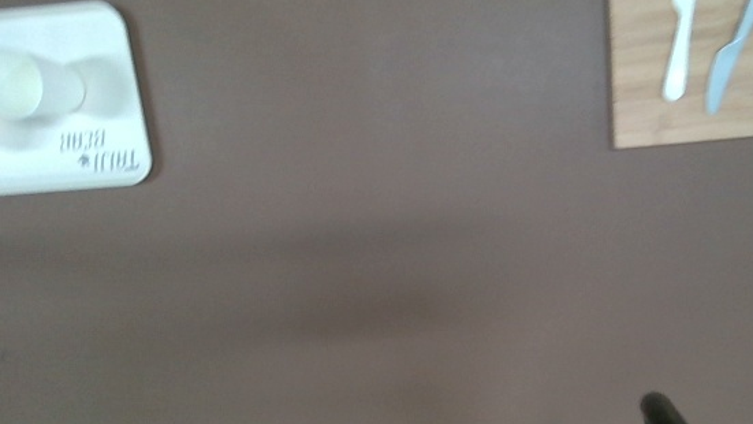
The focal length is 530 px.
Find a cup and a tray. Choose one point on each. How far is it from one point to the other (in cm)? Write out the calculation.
Cup: pixel (30, 88), depth ≈ 62.1 cm
Tray: pixel (116, 88), depth ≈ 66.4 cm
Offset in the image plane ≈ 7.7 cm
Depth offset = 66.4 - 62.1 = 4.3 cm
Straight-line distance = √(offset in the image plane² + depth offset²) = √(7.7² + 4.3²) = 8.8 cm
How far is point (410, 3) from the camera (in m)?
0.619
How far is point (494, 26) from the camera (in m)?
0.619
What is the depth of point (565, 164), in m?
0.648
